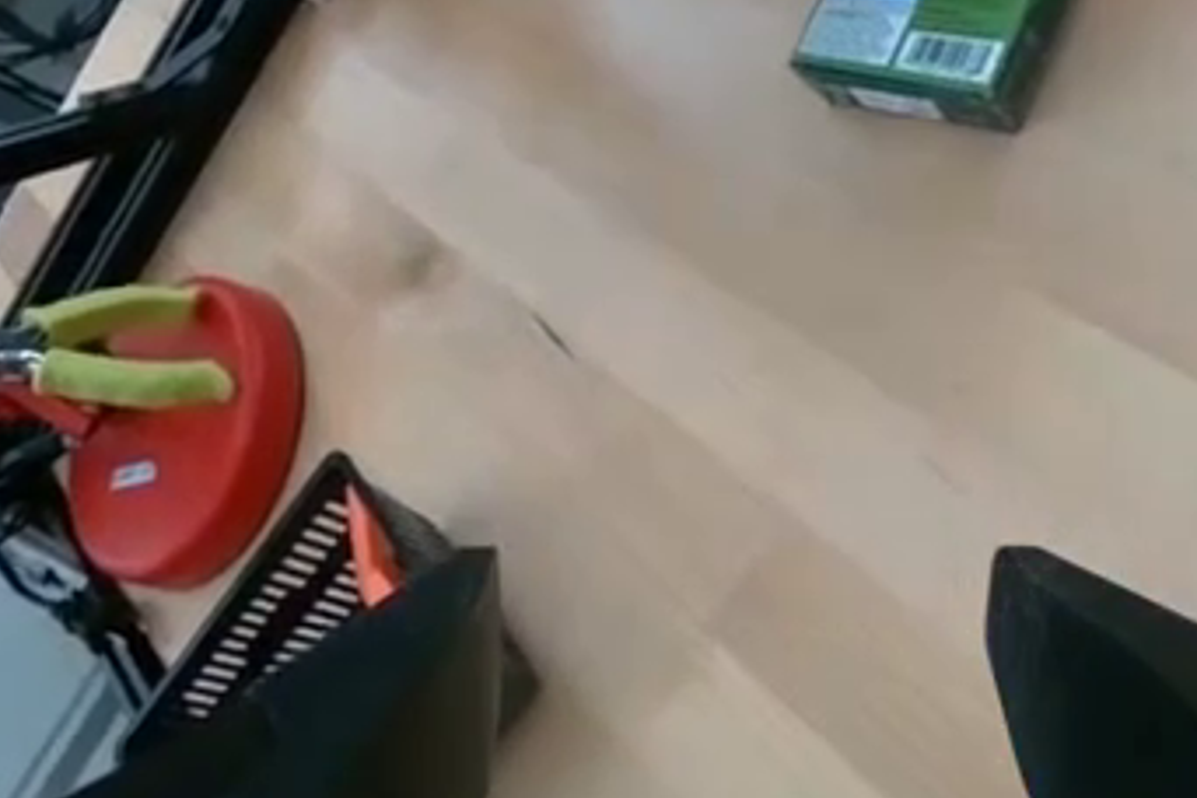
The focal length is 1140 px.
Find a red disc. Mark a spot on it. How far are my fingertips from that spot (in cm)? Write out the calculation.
Where the fingertips would meet: pixel (764, 602), depth ≈ 10.9 cm
Red disc: pixel (180, 470), depth ≈ 50.3 cm
Forward = object depth − fingertip depth = 50.3 − 10.9 = 39.4 cm
Right of the fingertips ≈ -22.0 cm
Down from the fingertips ≈ 0.9 cm
Total distance = √(forward² + right² + down²) = √(39.4² + (-22.0)² + 0.9²) = 45.1 cm
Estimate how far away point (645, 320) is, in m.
0.409
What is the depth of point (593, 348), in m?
0.419
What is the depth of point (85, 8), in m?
2.554
